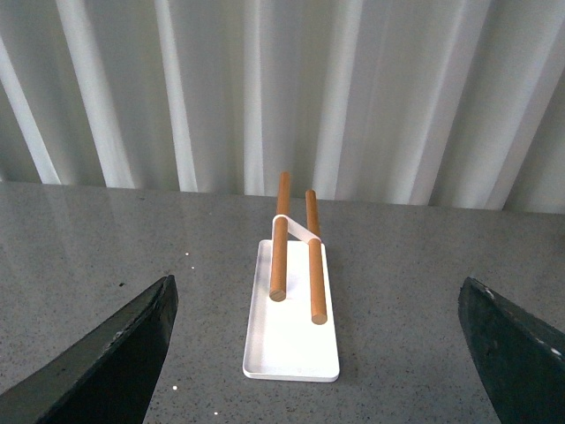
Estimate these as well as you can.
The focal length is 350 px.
Question: By how much should the gripper move forward to bring its tips level with the white tray at pixel column 287, row 348 (cm)?
Answer: 20 cm from the fingertips.

